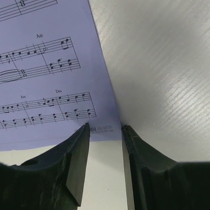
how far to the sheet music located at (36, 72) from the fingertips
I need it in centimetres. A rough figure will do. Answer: 7cm
